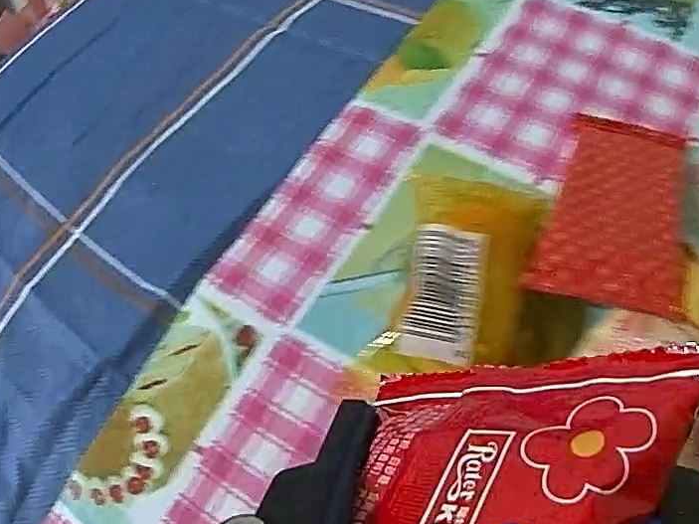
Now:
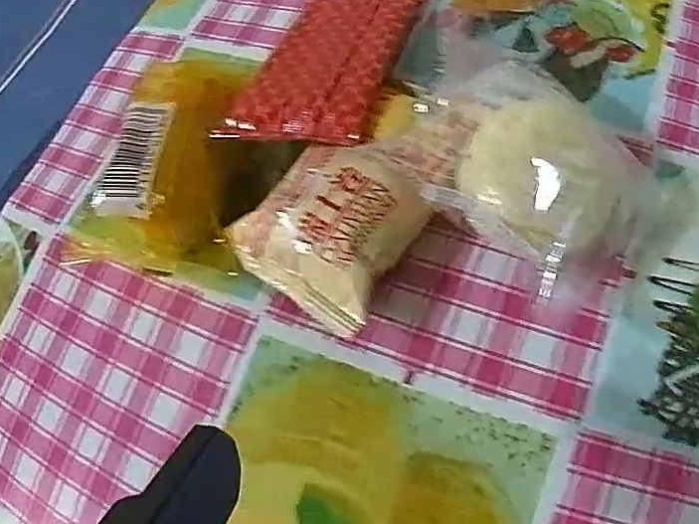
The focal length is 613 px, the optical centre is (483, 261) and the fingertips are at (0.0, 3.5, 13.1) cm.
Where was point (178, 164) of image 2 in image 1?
[502, 312]
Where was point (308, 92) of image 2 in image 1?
[623, 252]
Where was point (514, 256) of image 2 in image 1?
out of view
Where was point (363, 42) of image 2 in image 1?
[657, 198]
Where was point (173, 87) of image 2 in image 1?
[477, 213]
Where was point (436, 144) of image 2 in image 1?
out of view
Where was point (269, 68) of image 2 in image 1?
[569, 209]
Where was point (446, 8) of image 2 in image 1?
out of view
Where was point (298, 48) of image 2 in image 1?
[591, 190]
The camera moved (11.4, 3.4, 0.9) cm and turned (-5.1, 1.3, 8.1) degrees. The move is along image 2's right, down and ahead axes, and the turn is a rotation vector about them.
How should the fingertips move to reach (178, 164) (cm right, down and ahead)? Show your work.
Match in image 1: (502, 312)
Lens distortion: too large to triangulate
Depth by eye ≈ 20.4 cm
Right of the camera ≈ -11.3 cm
Down from the camera ≈ -3.6 cm
From the fingertips = (right, down, depth) − fingertips = (-11.3, -3.6, 20.4) − (0.0, 3.5, 13.1) = (-11.3, -7.1, 7.3) cm
Would the fingertips close on that exact spot? no
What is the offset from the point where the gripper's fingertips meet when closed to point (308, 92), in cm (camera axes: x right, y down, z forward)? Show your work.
Match in image 1: (623, 252)
Lens distortion: small
Without the rotation = (623, 252) rotated by (5.1, -1.3, -8.1) degrees = (603, 179)
Parallax in x = 603 − 308 = 295 px
Pixels from centre = 603 − 483 = 120 px
Depth = (focal length × move right − pixels from centre × move ahead) ÷ parallax = (613 × 11.4 − 120 × 0.9) ÷ 295 = (6988.2 − 108) ÷ 295 = 6880.2 ÷ 295 = 23.3 cm
Right of the camera ≈ -7.1 cm
Down from the camera ≈ -6.8 cm
From the fingertips = (right, down, depth) − fingertips = (-7.1, -6.8, 23.3) − (0.0, 3.5, 13.1) = (-7.1, -10.3, 10.2) cm
Would the fingertips close on that exact spot? no
